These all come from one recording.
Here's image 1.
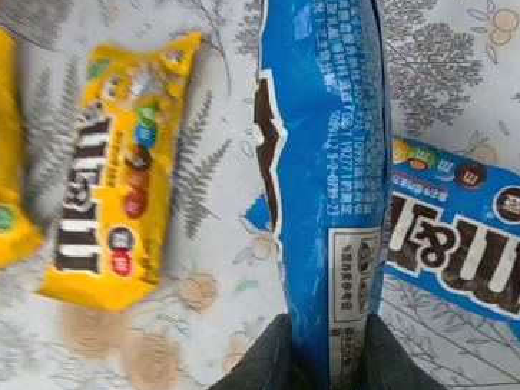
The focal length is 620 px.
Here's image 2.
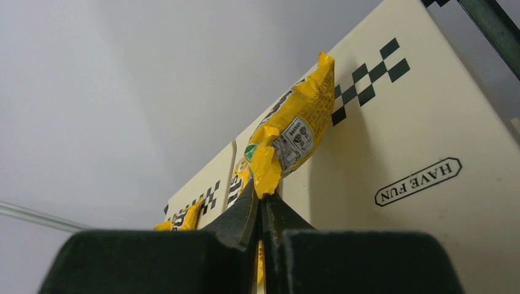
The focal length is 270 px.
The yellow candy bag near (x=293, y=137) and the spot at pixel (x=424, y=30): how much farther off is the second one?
That's about 2.1 cm.
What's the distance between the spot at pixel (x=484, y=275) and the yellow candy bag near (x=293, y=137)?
Just about 8.7 cm.
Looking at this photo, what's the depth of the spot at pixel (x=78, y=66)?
Depth: 41.2 cm.
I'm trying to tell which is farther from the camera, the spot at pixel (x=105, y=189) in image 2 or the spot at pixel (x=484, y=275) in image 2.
The spot at pixel (x=105, y=189) in image 2 lies farther out.
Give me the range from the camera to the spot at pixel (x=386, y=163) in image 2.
I'd say 13.6 cm.
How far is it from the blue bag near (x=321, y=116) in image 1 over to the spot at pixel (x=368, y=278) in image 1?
3.1 cm or so.
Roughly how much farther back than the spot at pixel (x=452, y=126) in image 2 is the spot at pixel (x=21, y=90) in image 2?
Roughly 34.3 cm farther from the camera.
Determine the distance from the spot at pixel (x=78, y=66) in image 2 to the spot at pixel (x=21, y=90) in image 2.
I get 14.2 cm.
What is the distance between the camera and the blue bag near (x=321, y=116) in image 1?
The blue bag near (x=321, y=116) in image 1 sits about 11.1 cm away.
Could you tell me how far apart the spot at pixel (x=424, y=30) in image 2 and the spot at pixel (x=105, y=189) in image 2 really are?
My estimate is 77.1 cm.
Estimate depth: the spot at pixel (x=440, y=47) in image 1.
Its depth is about 26.4 cm.
